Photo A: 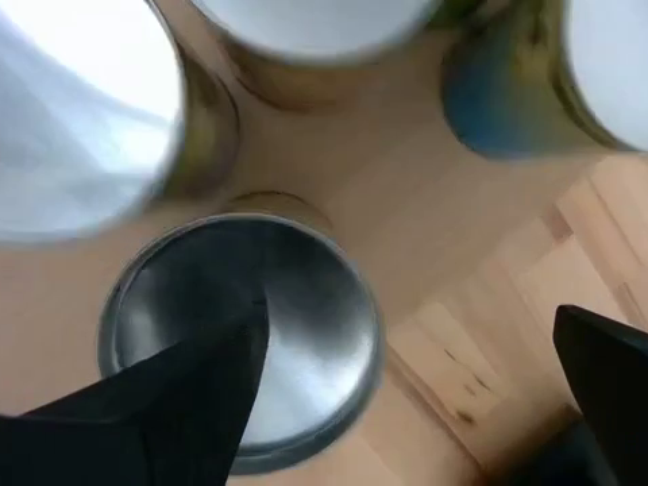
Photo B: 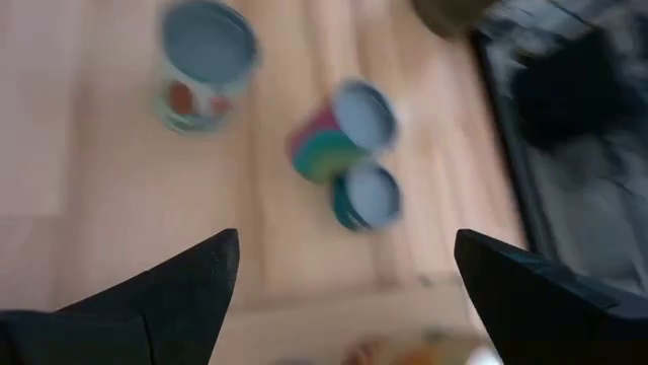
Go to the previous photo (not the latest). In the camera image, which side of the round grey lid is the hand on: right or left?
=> right
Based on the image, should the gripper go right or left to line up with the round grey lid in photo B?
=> left
